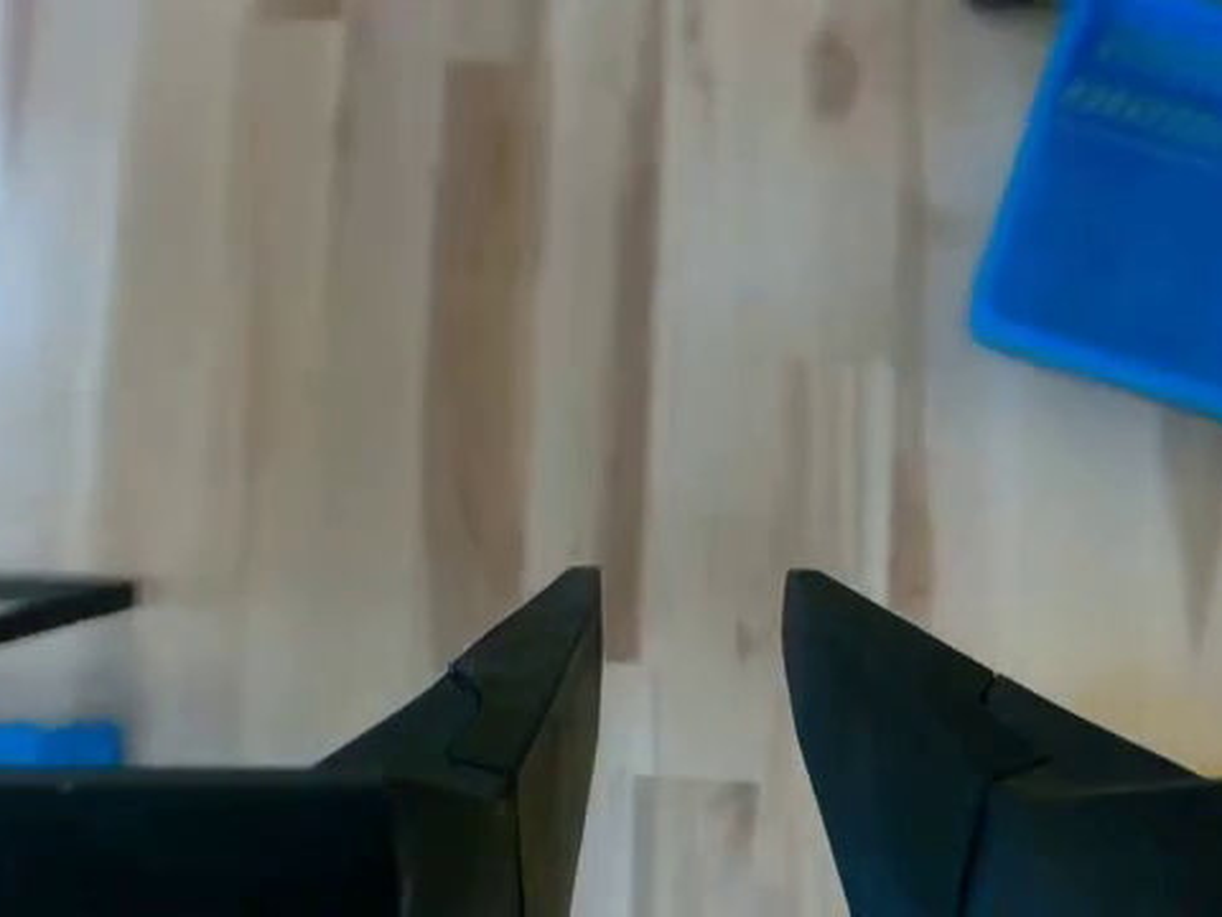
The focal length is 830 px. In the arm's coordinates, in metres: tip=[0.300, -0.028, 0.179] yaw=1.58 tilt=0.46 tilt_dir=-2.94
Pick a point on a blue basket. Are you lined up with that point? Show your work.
Blue basket: pixel (1213, 263)
Spot straight below the gripper: (715, 574)
Offset right in the image: about 0.185 m
Offset up in the image: about 0.112 m
Image right, in the arm's axes = (cos(yaw), sin(yaw)) = (cos(1.58), sin(1.58)) = (-0.009, 1.000)
Image up, in the arm's axes = (-sin(yaw), cos(yaw)) = (-1.000, -0.009)
Move = offset right * image right + offset up * image up = 0.185 * (-0.009, 1.000) + 0.112 * (-1.000, -0.009) = (-0.114, 0.184) m
Target = tip + move = (0.300, -0.028) + (-0.114, 0.184) = (0.186, 0.156) m
Length of the move = sqrt((-0.114)^2 + 0.184^2) = 0.216 m
Lined up (within 0.02 m)? 0.216 >= 0.02, so no
